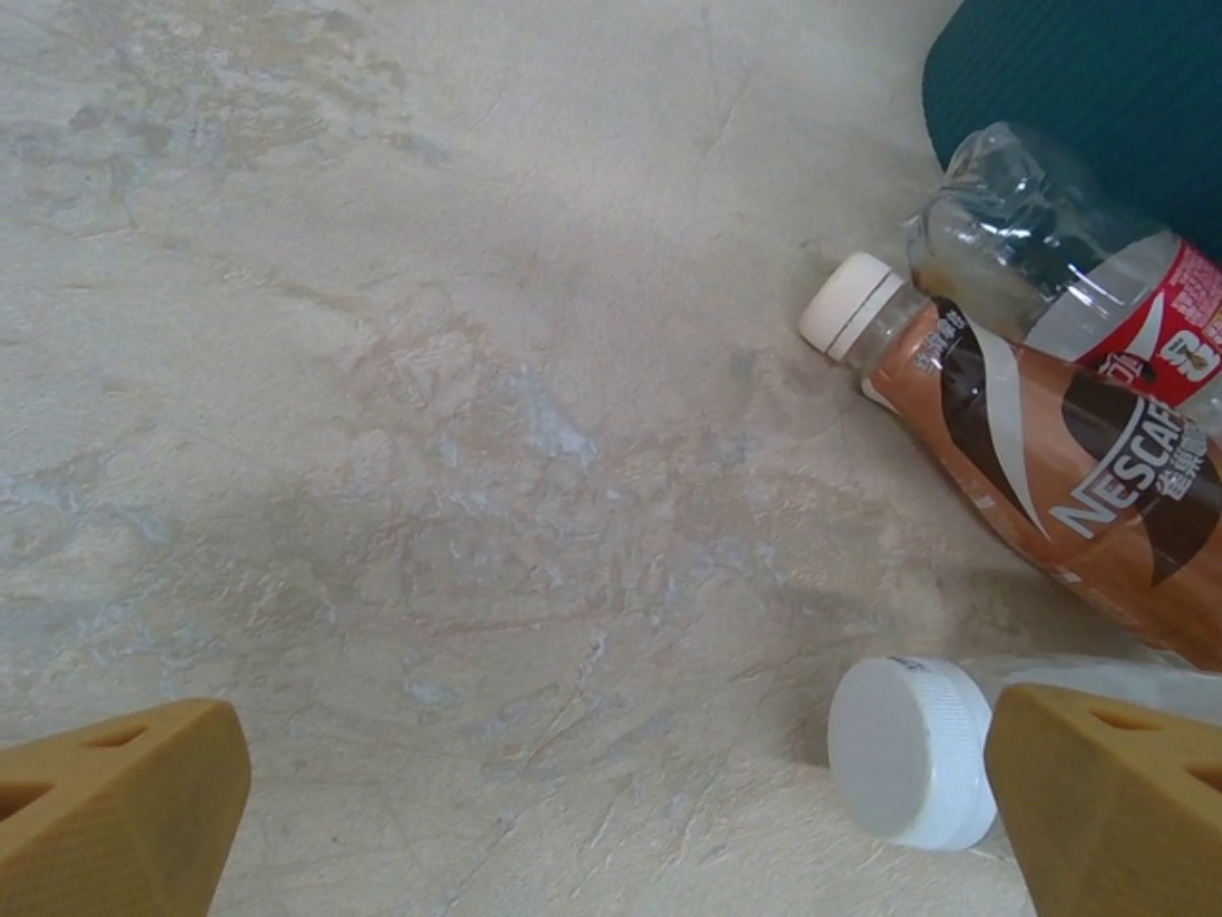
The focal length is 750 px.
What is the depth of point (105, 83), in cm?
20.9
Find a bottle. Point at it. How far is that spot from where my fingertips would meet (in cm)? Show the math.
Where the fingertips would meet: at (609, 725), depth ~ 9.4 cm
Bottle: at (1096, 482), depth ~ 19.7 cm
Ahead = object depth - fingertip depth = 19.7 - 9.4 = 10.3 cm
Right of the fingertips ~ 13.1 cm
Down from the fingertips ~ -2.7 cm
Total distance = sqrt(ahead**2 + right**2 + down**2) = sqrt(10.3**2 + 13.1**2 + (-2.7)**2) = 16.9 cm
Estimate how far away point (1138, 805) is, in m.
0.07
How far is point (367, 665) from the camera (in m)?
0.17
